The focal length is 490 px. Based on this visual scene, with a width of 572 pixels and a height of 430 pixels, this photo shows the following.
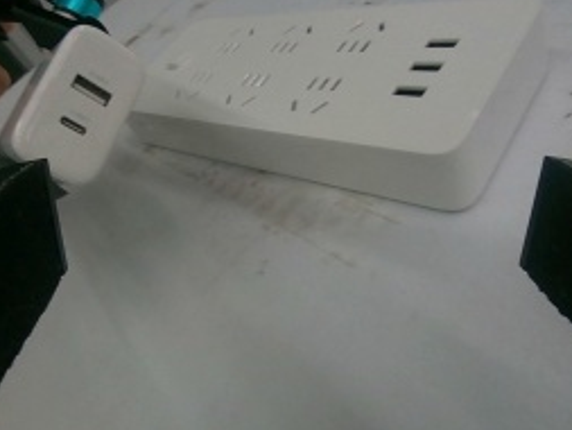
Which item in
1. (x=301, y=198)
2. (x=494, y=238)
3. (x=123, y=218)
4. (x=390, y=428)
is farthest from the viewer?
(x=123, y=218)

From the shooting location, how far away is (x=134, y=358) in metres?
0.194

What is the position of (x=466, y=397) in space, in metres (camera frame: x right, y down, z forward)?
(0.049, 0.049, 0.138)

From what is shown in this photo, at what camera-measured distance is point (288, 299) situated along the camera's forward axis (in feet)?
0.598

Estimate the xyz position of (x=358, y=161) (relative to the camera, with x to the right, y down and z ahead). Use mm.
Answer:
(27, -20, 185)

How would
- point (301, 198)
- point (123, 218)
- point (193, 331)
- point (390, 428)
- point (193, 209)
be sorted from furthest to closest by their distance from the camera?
point (123, 218), point (193, 209), point (301, 198), point (193, 331), point (390, 428)

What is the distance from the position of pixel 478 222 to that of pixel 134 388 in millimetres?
139

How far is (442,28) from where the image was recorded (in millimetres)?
199

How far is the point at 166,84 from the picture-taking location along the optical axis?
0.901ft

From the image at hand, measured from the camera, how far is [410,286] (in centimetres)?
16.6

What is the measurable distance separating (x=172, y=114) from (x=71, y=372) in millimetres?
131

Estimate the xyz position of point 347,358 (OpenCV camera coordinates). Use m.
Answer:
(0.019, 0.046, 0.159)

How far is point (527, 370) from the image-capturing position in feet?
0.448

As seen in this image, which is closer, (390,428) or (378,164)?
(390,428)

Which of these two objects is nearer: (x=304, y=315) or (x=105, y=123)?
(x=105, y=123)

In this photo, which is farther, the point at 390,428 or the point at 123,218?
the point at 123,218

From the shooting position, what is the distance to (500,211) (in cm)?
17.1

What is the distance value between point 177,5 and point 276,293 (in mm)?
360

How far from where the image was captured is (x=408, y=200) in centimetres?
18.5

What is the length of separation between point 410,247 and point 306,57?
10.6 cm

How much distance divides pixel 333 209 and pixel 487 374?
0.086m

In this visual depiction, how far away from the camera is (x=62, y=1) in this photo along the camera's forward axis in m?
0.167

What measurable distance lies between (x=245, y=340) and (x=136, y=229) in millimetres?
101
